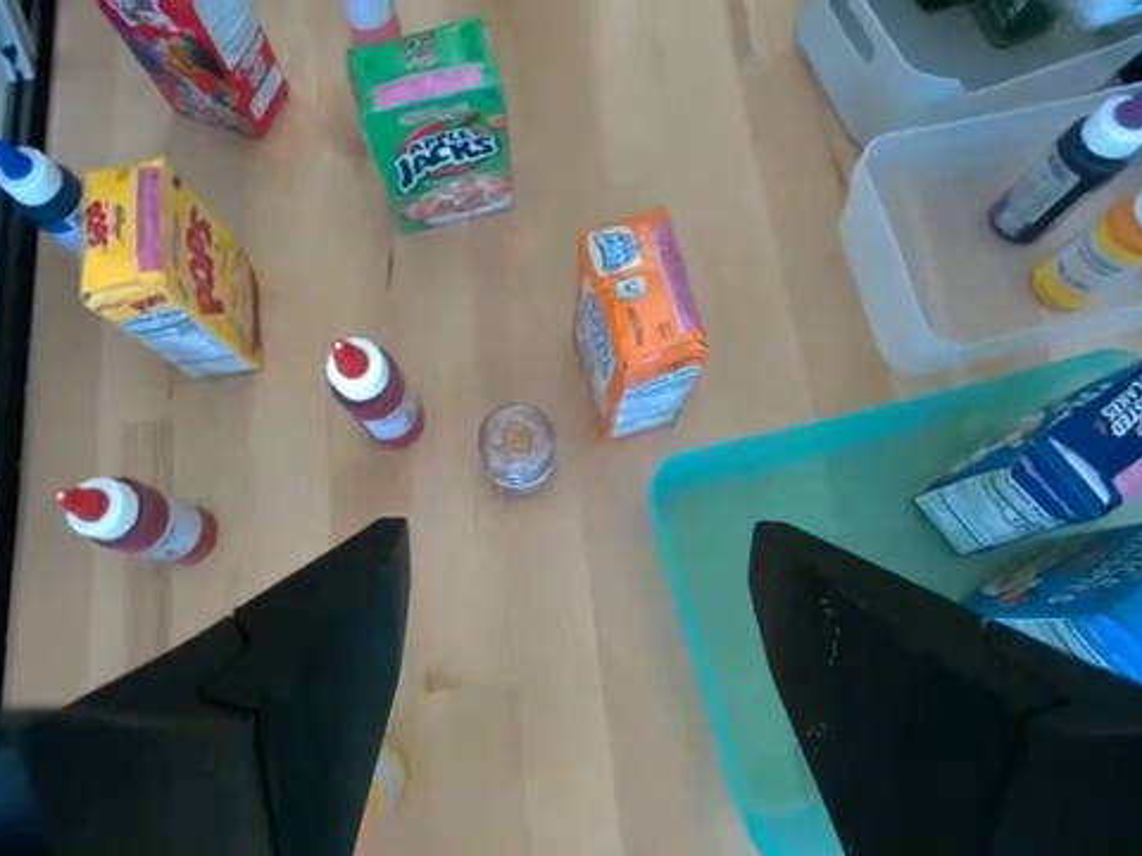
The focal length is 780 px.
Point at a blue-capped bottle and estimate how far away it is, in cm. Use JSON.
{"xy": [39, 186], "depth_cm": 40.8}
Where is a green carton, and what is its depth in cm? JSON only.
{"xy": [427, 79], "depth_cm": 37.2}
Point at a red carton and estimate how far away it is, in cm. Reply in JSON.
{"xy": [198, 43], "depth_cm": 43.9}
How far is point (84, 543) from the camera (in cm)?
44.7
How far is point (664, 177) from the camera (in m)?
0.491
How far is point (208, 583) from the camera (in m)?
0.436
